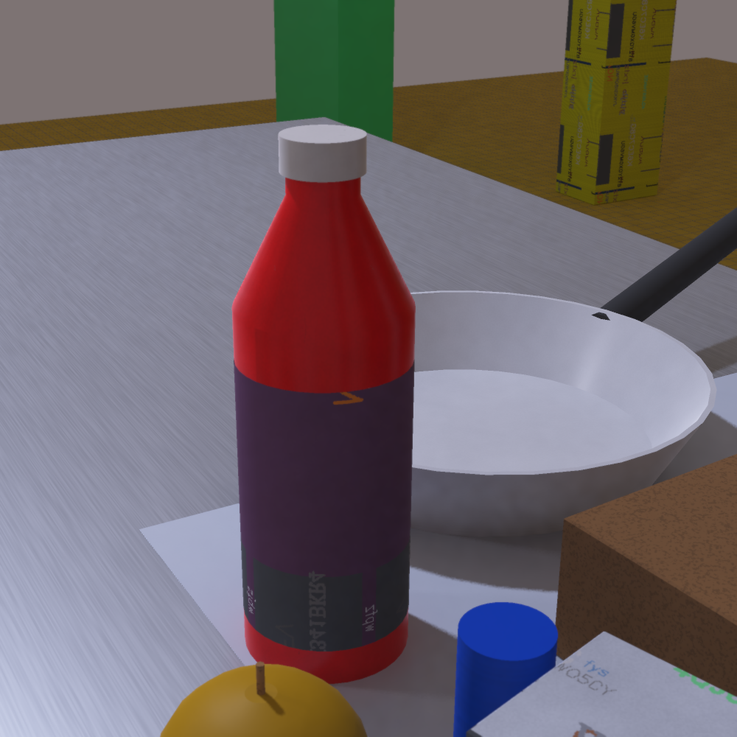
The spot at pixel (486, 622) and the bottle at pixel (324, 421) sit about 9.3 centimetres from each other.
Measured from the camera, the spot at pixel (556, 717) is 30.9 centimetres away.
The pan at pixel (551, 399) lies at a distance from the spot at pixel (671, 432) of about 8.8 centimetres.
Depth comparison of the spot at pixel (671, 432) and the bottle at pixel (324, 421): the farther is the spot at pixel (671, 432).
